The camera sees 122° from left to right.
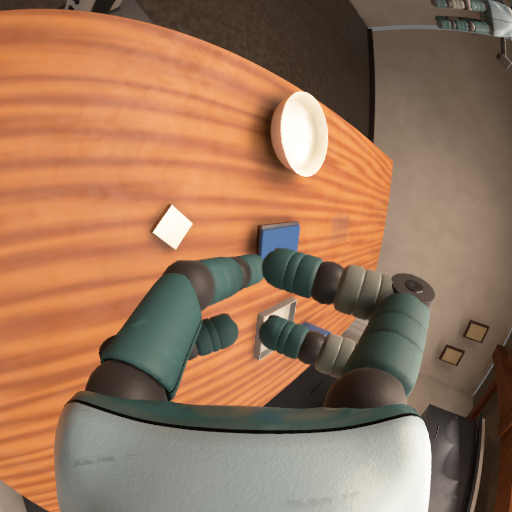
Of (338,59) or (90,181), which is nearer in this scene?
(90,181)

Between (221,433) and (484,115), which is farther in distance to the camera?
(484,115)

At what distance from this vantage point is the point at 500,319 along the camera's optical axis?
2164 mm

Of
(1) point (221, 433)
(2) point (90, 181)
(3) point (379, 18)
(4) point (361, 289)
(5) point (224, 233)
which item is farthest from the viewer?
(3) point (379, 18)

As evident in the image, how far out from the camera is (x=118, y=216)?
277 mm

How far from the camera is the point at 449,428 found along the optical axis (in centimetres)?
157.3

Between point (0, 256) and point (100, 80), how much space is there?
24.2 cm

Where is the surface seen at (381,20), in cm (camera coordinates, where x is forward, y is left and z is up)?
(221.9, -208.3, 390.8)

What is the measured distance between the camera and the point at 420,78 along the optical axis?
235.2 centimetres

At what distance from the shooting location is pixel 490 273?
2272 mm

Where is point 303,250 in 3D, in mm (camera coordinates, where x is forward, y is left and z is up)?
(646, -129, 15)

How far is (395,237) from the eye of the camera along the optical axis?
3284mm

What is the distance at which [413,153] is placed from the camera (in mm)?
2814

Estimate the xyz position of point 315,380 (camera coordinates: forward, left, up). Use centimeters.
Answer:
(252.0, -70.0, -146.4)

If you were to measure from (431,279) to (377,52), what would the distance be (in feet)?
12.531

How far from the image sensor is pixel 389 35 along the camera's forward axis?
7.783ft

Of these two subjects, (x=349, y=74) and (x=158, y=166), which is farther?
(x=349, y=74)

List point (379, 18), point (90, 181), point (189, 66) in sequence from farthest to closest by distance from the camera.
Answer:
point (379, 18), point (189, 66), point (90, 181)

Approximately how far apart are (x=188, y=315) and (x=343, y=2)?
422.3 centimetres

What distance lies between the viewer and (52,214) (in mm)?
210

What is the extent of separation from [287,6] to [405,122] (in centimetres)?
245.1

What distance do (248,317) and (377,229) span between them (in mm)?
1007

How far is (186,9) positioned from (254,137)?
1382 millimetres
